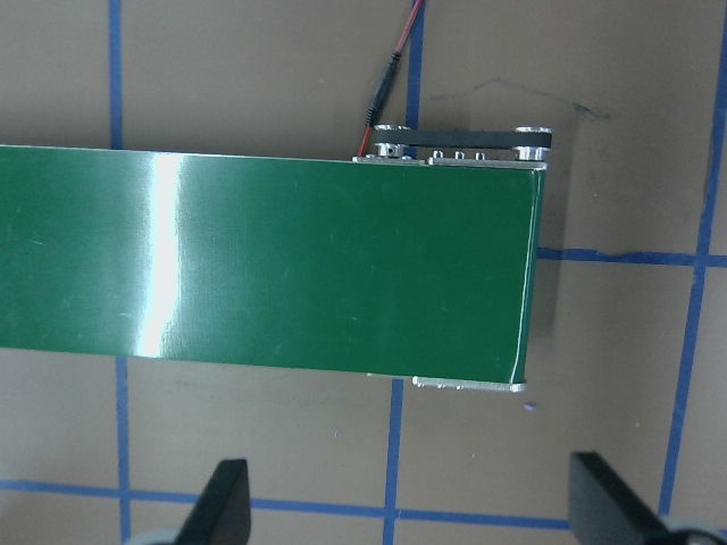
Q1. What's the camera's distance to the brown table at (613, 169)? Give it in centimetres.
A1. 41.8 centimetres

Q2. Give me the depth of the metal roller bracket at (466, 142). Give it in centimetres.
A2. 36.2 centimetres

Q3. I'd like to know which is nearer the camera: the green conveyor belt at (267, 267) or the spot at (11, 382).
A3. The green conveyor belt at (267, 267)

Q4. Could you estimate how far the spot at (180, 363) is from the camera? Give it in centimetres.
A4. 46.2 centimetres

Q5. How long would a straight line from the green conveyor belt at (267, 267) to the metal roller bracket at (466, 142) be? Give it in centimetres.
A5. 16.4 centimetres

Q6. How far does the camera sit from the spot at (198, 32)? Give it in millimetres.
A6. 418 millimetres

